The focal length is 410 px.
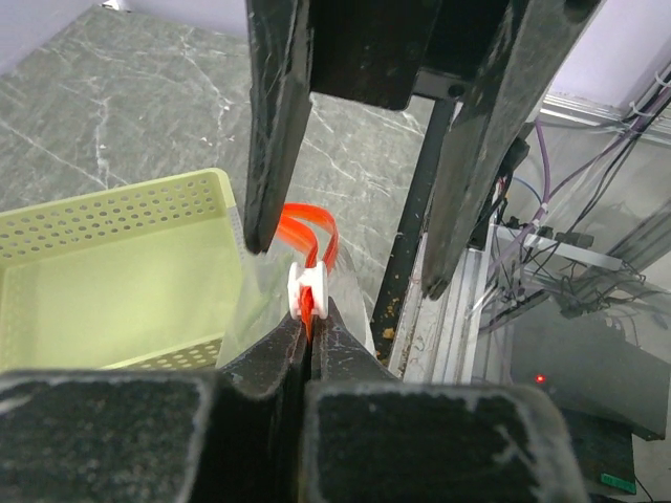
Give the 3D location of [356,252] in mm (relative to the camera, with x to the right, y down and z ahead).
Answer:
(28, -3, 521)

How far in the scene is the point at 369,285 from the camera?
49.6 cm

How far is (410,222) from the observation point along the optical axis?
56.9 centimetres

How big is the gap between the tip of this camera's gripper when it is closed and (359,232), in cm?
39.4

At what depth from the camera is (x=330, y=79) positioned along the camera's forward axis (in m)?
0.15

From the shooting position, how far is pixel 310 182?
58.1 centimetres

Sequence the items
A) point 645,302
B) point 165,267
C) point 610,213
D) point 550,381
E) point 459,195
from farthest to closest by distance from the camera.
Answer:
point 645,302
point 610,213
point 550,381
point 165,267
point 459,195

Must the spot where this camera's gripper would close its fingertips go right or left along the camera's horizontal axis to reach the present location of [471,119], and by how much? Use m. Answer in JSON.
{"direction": "right", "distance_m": 0.035}

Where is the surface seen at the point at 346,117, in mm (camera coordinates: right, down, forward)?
(19, -220, 661)

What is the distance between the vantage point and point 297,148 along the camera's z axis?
12.7 cm

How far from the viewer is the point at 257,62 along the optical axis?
10.4 centimetres

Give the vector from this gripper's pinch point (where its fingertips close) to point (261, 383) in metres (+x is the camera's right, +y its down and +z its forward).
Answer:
(-0.014, 0.004, -0.075)

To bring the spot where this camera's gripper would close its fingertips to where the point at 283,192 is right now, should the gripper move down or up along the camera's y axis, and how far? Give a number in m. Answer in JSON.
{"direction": "up", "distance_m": 0.037}

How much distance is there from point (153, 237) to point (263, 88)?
462mm

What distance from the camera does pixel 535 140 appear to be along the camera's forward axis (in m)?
0.76

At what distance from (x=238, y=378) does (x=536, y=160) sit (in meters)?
0.85

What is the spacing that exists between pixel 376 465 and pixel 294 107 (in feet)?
0.33

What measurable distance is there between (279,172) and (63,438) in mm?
88

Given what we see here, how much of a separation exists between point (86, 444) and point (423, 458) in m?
0.03

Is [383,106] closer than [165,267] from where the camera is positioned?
Yes

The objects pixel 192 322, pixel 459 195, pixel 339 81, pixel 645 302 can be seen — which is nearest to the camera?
pixel 459 195

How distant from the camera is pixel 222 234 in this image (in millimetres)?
524

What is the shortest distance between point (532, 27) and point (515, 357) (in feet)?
3.04

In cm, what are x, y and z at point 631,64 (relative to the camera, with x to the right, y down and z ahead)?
(48.0, -30.7, 65.6)

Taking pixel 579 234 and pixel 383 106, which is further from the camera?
pixel 579 234

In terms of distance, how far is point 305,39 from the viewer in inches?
4.37

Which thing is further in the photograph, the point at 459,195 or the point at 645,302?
the point at 645,302
